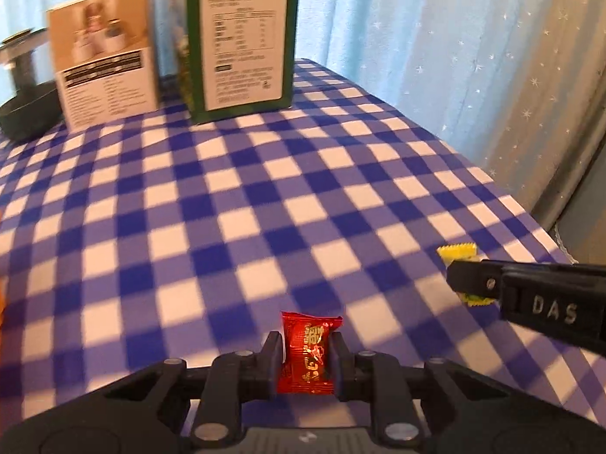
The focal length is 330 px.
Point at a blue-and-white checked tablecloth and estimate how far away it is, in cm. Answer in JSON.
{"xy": [272, 194], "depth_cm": 26.5}
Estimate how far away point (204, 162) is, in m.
0.286
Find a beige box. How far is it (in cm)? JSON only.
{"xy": [105, 55], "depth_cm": 27.9}
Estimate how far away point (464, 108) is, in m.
0.718
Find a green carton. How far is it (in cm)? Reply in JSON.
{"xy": [240, 51], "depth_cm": 29.2}
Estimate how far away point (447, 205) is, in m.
0.283
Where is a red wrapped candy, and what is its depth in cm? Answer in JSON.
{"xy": [308, 359], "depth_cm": 14.1}
